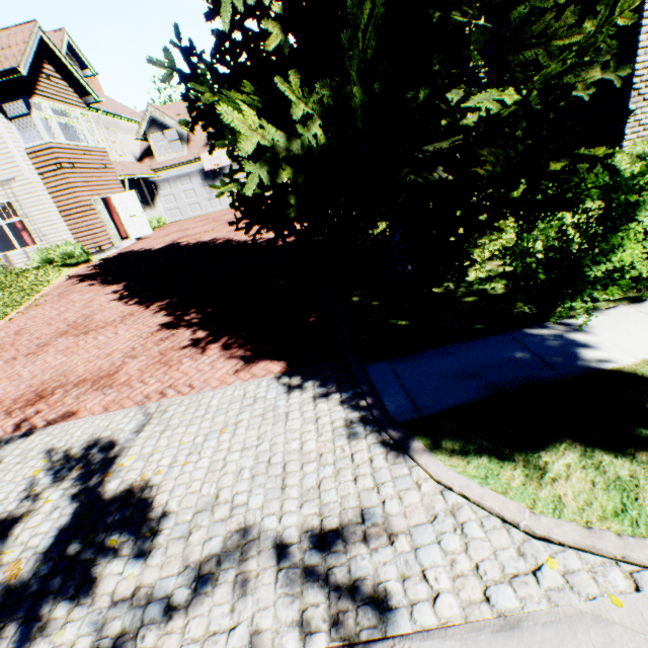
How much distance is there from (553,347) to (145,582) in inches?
194

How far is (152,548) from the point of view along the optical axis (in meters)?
2.93

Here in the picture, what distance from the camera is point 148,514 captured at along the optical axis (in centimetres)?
323

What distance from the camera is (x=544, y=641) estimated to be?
6.21 ft

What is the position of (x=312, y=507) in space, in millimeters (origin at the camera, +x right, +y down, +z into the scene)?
(-105, 1659, 2926)

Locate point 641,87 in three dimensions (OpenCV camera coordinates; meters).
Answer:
(6.57, -4.89, 6.71)

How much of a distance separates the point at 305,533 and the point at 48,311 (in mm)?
11340

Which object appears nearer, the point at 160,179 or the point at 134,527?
the point at 134,527

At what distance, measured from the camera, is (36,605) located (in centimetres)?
270

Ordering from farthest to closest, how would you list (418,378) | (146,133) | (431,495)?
1. (146,133)
2. (418,378)
3. (431,495)

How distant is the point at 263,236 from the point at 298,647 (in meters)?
11.5

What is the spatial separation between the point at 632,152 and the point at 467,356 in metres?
6.74

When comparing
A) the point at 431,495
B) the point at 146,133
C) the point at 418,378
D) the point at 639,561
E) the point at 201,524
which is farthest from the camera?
the point at 146,133

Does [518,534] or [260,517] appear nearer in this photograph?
[518,534]

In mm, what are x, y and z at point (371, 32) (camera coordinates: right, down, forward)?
(393, -2429, 2703)

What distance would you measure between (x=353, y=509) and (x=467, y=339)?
2905mm

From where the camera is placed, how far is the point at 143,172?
20.4 metres

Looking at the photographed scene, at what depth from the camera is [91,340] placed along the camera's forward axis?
7.64 meters

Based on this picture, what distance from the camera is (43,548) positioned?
3.15 m

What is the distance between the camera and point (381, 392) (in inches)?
159

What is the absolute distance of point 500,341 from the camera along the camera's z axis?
4422mm

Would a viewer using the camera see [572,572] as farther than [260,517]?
No

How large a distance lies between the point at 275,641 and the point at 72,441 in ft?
13.8
